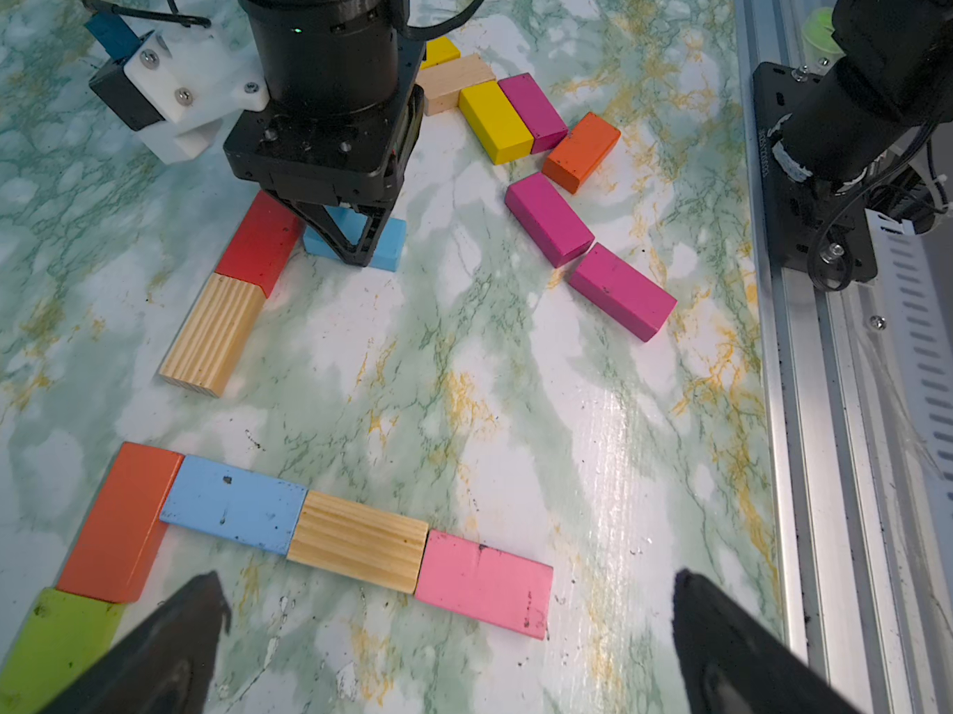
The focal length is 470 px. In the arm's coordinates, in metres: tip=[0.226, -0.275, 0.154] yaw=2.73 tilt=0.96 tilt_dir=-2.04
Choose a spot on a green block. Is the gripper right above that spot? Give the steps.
Green block: at (38, 657)
Spot straight below the gripper: (414, 600)
Gap right in the picture ~ -0.149 m
Gap up in the picture ~ -0.019 m
Picture right, in the arm's axes = (cos(yaw), sin(yaw)) = (cos(2.73), sin(2.73)) = (-0.916, 0.400)
Picture up, in the arm's axes = (-sin(yaw), cos(yaw)) = (-0.400, -0.916)
Move = gap right * picture right + gap up * picture up = -0.149 * (-0.916, 0.400) + (-0.019) * (-0.400, -0.916) = (0.144, -0.042) m
Target = tip + move = (0.226, -0.275) + (0.144, -0.042) = (0.370, -0.317) m
Distance to move = sqrt(0.144**2 + (-0.042)**2) = 0.150 m
Lined up (within 0.02 m)? 0.150 >= 0.02, so no
